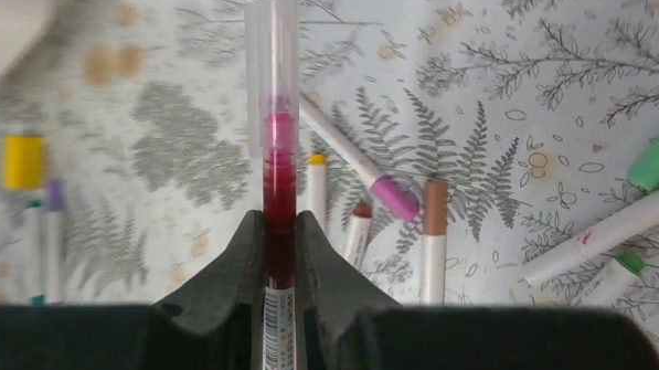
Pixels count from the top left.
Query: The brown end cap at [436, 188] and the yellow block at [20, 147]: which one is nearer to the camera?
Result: The brown end cap is nearer the lens.
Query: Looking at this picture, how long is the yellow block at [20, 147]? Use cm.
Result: That's around 4.9 cm.
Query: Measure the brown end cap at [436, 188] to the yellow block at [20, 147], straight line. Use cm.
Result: 37.8 cm or so.
